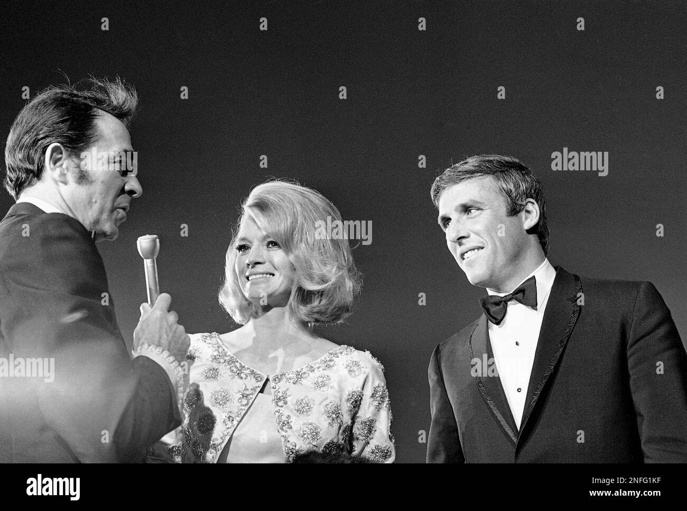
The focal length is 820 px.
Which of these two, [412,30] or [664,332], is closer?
[664,332]

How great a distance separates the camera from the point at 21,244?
8.74ft

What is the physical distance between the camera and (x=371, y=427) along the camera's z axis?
2.78 m

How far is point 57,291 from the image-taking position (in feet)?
8.57

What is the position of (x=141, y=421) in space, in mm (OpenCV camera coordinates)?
(-653, 537, 2645)

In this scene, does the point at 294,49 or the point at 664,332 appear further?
the point at 294,49

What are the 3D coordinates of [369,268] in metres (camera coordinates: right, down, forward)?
(0.09, 0.05, 3.03)

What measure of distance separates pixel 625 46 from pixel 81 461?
8.27 ft

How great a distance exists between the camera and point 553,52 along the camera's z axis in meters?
3.22

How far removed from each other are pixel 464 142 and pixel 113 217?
4.37 ft

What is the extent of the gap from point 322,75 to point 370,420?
1.35 metres

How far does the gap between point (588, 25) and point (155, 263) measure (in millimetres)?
1923

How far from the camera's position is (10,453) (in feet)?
8.81

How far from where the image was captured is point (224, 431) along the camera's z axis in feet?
9.07

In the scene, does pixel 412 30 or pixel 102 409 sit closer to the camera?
pixel 102 409

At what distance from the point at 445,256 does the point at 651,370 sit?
81cm

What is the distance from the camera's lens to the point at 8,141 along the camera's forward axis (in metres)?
2.97

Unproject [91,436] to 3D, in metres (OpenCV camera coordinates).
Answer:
(-0.81, 0.58, 2.62)

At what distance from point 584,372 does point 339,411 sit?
0.83 m

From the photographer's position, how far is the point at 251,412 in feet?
9.09

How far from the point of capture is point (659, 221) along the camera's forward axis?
309 centimetres
